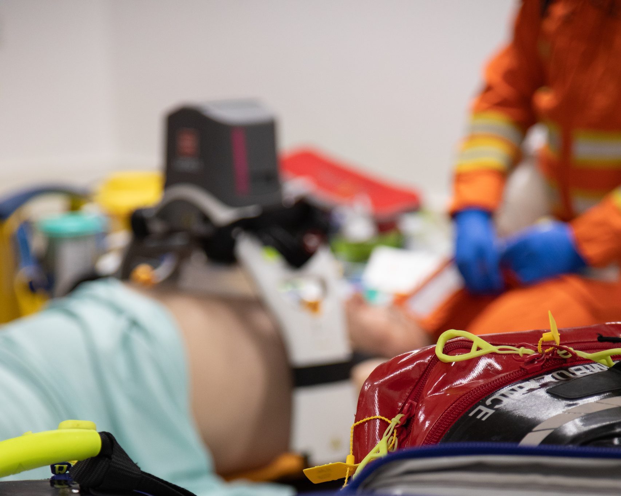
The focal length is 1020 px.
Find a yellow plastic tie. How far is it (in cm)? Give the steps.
Position in the image: (349, 460)
Opposite edges: (313, 483), (402, 414)
Apparent size = √((402 - 313)² + (483 - 414)²) = 113 px
Real size ≈ 8.5 cm
Distance from the camera = focal length × real size / apparent size = 1020 × 8.5 / 113 = 76.7 cm
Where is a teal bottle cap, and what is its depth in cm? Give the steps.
Position in the image: (71, 225)
Opposite edges: (36, 226), (105, 223)
Apparent size = √((105 - 36)² + (226 - 223)²) = 69 px
Real size ≈ 12.9 cm
Distance from the camera = focal length × real size / apparent size = 1020 × 12.9 / 69 = 190.7 cm
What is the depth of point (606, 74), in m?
1.315
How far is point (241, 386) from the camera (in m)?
1.351
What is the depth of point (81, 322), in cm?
128.5
